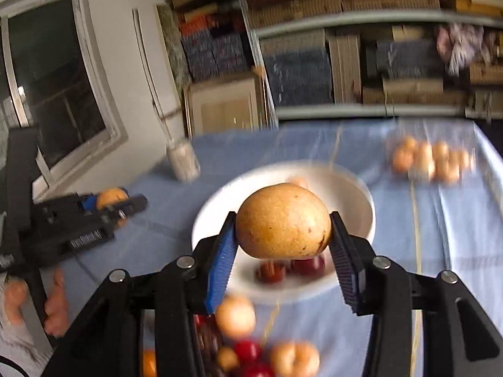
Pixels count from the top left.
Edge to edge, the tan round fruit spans 1.7 in.
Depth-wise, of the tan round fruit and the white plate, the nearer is the tan round fruit.
